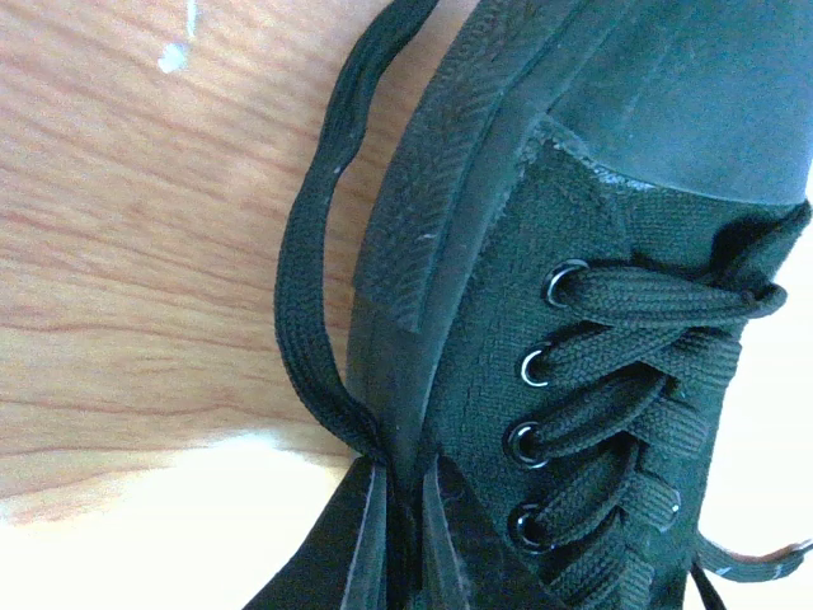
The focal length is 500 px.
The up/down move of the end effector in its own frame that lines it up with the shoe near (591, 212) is 51 mm up.
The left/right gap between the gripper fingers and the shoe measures 30 mm right.
